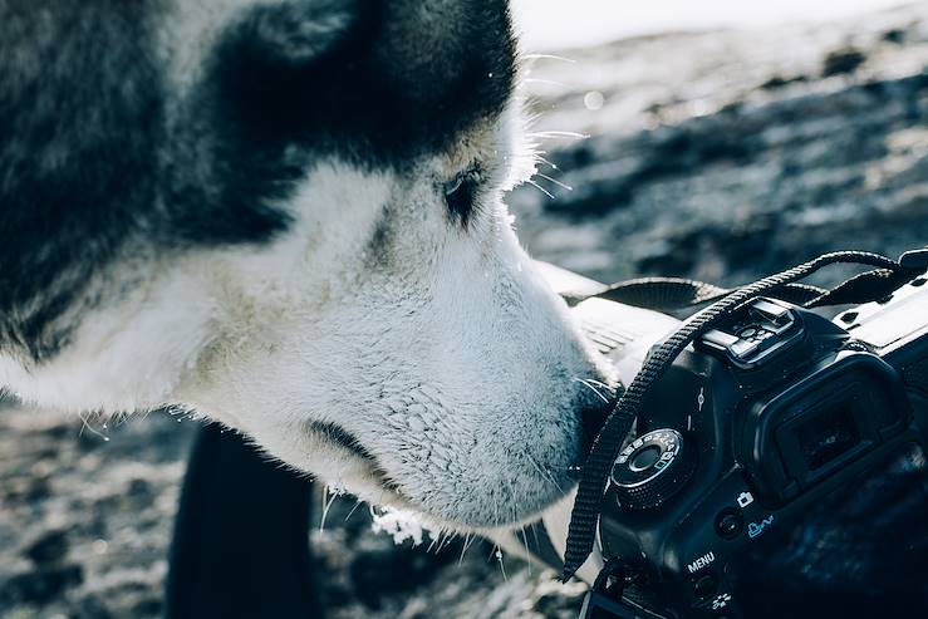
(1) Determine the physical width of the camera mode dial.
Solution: 21 millimetres
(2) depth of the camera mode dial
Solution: 417 millimetres
